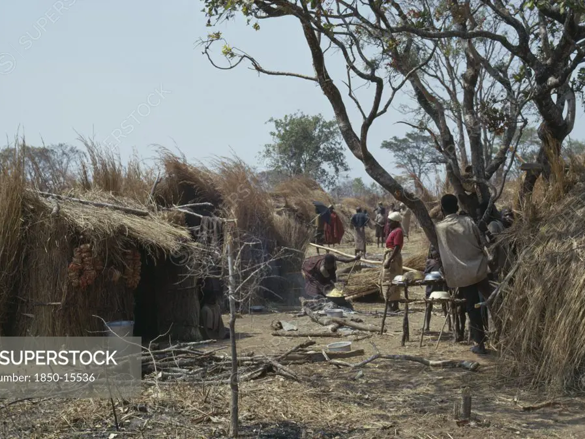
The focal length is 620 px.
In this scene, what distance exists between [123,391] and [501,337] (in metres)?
3.75

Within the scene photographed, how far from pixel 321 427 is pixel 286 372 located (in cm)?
141

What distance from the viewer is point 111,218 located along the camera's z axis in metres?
7.30

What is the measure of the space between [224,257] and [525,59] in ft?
13.6

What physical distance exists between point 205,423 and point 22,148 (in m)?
4.12

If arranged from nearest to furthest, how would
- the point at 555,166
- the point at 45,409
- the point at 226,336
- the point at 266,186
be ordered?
the point at 45,409
the point at 555,166
the point at 226,336
the point at 266,186

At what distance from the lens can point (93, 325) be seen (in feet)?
23.8

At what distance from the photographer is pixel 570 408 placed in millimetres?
4954

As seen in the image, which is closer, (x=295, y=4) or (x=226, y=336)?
(x=295, y=4)

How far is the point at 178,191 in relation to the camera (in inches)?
457

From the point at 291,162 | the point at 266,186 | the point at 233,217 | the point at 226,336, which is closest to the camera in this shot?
the point at 226,336

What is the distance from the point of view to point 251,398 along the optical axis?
5.52 metres

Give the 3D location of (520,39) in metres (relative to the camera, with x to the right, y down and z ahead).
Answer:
(2.43, -1.92, 6.62)

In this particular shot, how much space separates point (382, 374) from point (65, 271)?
368 cm

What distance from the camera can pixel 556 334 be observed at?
17.6ft

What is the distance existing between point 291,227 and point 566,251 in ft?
27.8

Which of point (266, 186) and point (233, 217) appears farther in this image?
point (266, 186)

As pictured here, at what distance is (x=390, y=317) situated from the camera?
10461mm

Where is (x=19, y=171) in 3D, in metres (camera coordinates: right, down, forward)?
(-3.08, -0.55, 6.98)

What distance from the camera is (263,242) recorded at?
506 inches

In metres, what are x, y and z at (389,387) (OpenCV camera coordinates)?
(0.93, 1.60, 5.93)

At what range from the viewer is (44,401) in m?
5.35

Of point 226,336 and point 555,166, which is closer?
point 555,166
